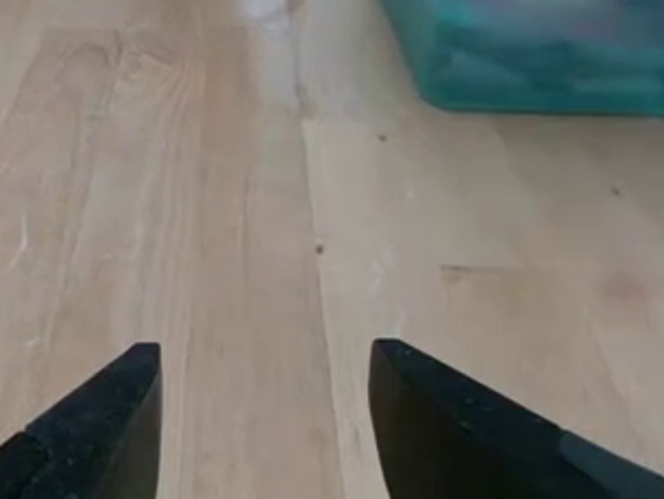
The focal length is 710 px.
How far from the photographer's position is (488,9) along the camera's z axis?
0.31 metres

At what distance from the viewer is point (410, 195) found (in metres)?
0.31

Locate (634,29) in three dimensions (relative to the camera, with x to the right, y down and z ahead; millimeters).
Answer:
(125, -93, 326)

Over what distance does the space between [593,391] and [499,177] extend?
11.2 centimetres

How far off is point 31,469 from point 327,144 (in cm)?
27.7

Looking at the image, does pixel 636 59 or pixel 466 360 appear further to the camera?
pixel 636 59

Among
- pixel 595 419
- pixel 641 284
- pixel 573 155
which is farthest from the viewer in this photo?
pixel 573 155

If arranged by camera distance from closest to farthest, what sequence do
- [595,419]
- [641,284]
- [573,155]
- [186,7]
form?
[595,419] → [641,284] → [573,155] → [186,7]

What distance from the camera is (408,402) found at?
92 mm

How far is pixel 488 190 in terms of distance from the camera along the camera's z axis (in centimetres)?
31.9

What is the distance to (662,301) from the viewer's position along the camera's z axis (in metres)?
0.28

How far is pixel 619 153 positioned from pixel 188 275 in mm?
213

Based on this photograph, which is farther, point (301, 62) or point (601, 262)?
point (301, 62)

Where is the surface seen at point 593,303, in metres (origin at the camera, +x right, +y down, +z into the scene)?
(0.092, 0.020, 0.277)

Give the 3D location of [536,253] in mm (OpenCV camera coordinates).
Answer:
(77, 2, 293)

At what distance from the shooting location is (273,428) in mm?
216

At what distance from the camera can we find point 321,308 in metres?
0.26

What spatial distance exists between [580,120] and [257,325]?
0.21 meters

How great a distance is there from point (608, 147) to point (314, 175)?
5.57 inches

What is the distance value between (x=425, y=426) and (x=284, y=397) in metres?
0.14

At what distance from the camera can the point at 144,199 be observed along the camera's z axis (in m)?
0.28

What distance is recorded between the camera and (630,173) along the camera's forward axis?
13.47 inches

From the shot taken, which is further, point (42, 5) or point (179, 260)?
point (42, 5)
